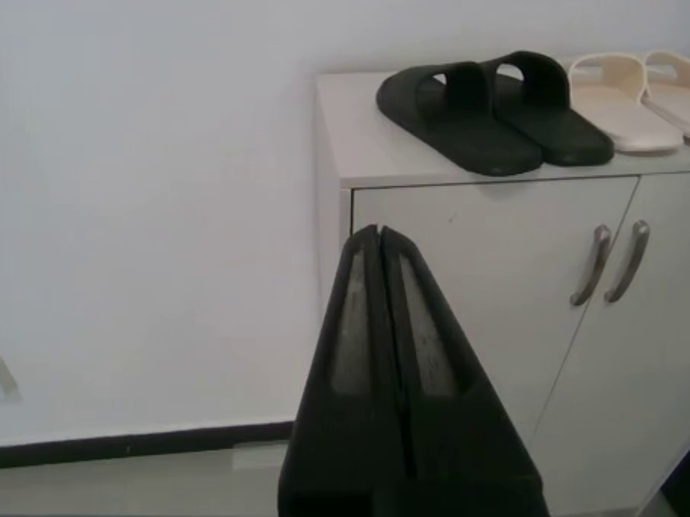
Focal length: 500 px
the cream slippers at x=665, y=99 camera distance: 53 cm
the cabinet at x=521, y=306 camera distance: 53 cm
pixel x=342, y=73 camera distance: 66 cm
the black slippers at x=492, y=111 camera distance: 49 cm
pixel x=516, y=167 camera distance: 41 cm
